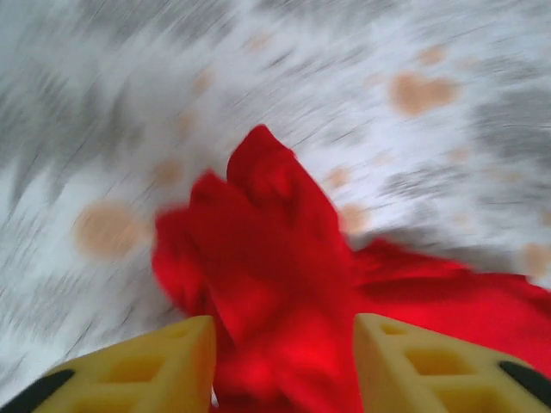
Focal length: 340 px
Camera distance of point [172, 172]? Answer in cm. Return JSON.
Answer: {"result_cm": 24.6}
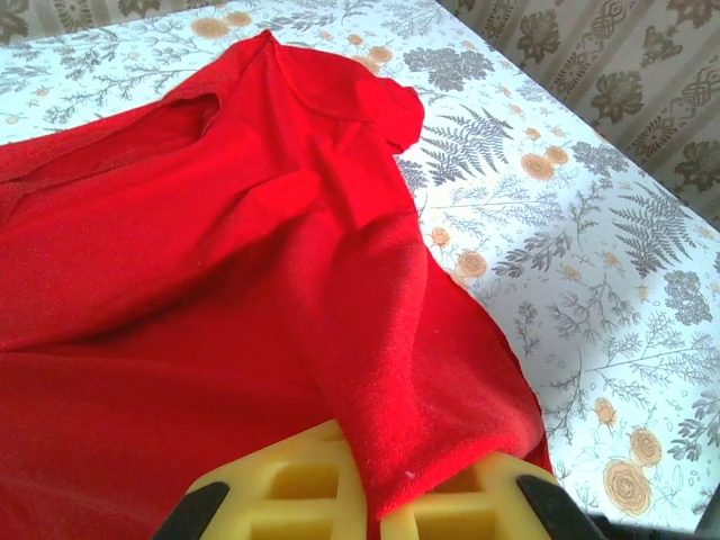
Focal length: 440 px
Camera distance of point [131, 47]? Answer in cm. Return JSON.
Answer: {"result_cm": 45.7}
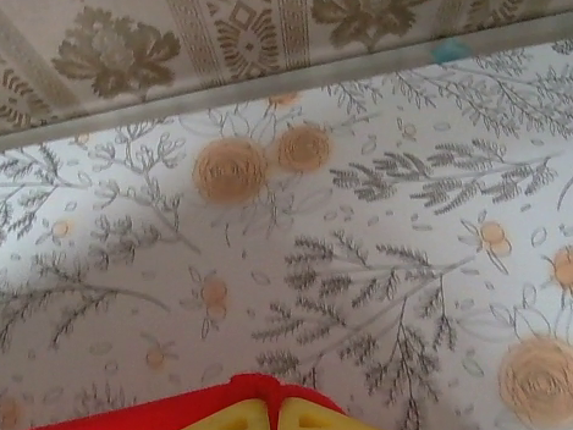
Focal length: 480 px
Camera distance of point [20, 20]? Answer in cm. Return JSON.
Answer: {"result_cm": 22.4}
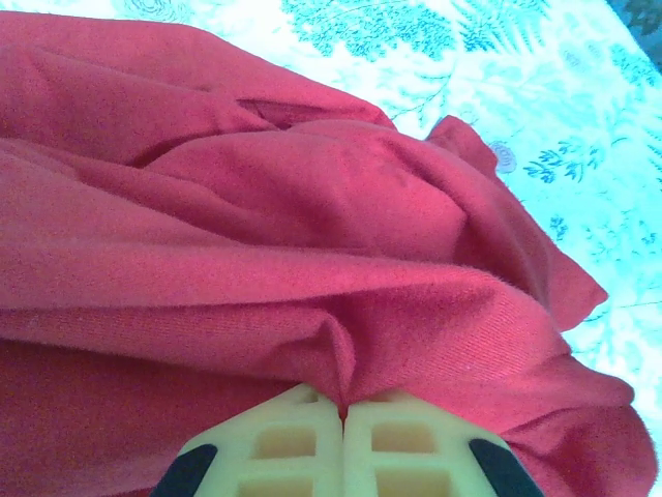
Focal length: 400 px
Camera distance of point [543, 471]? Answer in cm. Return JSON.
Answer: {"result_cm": 11.9}
